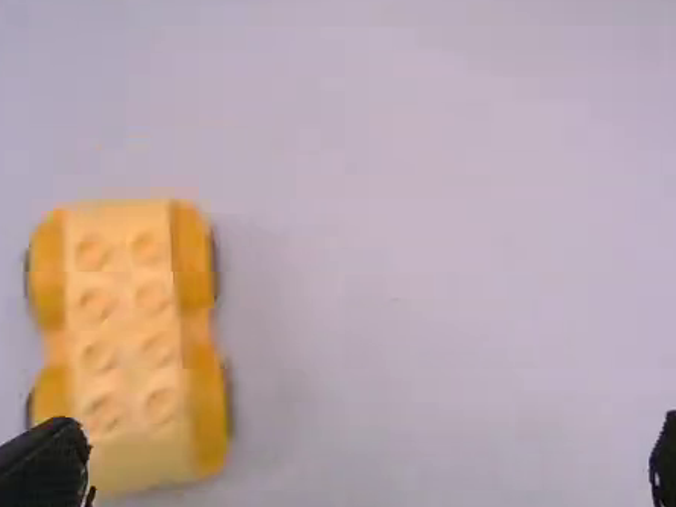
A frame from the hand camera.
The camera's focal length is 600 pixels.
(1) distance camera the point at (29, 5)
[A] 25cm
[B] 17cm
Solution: A
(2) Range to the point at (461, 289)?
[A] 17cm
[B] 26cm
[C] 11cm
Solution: B
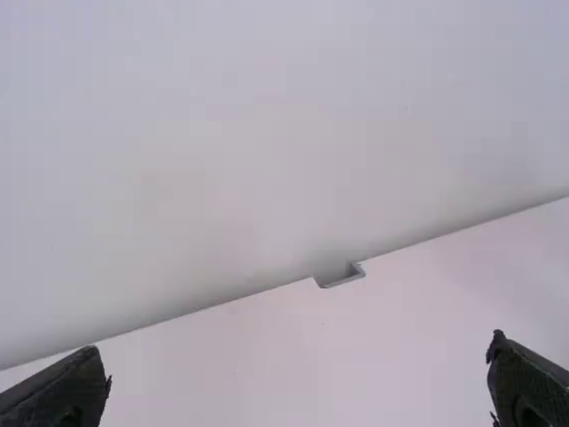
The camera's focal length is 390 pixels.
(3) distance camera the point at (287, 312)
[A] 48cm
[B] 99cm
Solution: A
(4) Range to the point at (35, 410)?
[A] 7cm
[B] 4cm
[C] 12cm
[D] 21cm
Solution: A
